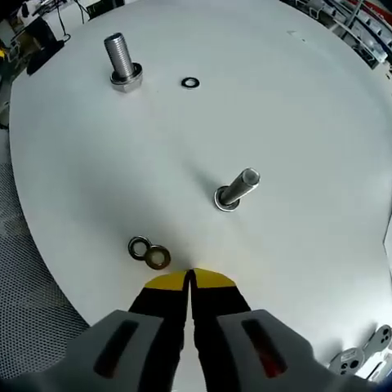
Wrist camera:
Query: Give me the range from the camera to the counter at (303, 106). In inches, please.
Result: Roughly 6.3 in
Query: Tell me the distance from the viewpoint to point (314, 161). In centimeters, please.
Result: Roughly 14.6 cm
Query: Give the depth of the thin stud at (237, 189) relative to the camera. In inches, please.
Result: Roughly 3.4 in
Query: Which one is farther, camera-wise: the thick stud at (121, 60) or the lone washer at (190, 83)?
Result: The lone washer
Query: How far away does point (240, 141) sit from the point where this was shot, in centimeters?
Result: Roughly 14.5 cm
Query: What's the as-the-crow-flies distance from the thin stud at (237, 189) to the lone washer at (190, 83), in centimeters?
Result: Roughly 13.7 cm
